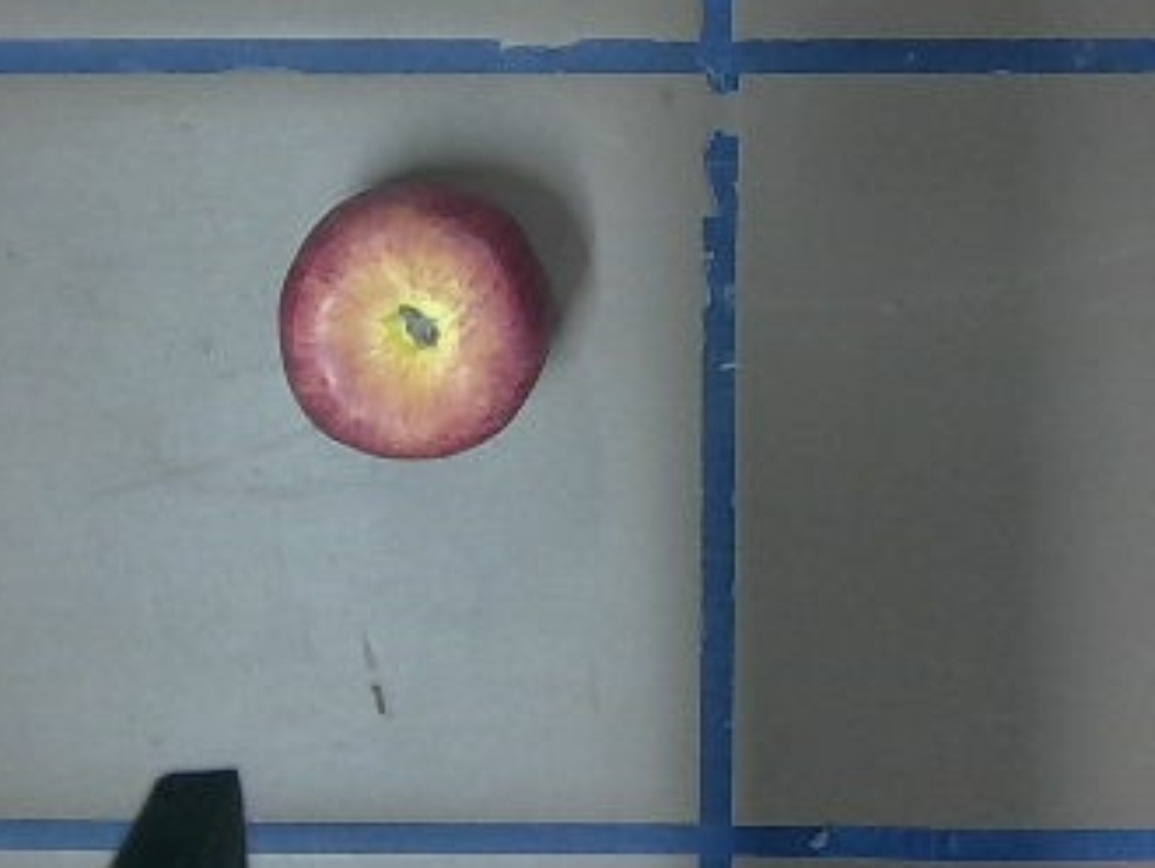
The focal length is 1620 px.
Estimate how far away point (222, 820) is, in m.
0.138
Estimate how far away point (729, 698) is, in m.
0.444
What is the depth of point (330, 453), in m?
0.434
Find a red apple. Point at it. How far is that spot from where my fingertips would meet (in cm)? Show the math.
Where the fingertips would meet: pixel (729, 797), depth ≈ 16.0 cm
Red apple: pixel (411, 316), depth ≈ 38.0 cm
Ahead = object depth − fingertip depth = 38.0 − 16.0 = 22.0 cm
Right of the fingertips ≈ -5.9 cm
Down from the fingertips ≈ -3.3 cm
Straight-line distance = √(ahead² + right² + down²) = √(22.0² + (-5.9)² + (-3.3)²) = 23.0 cm
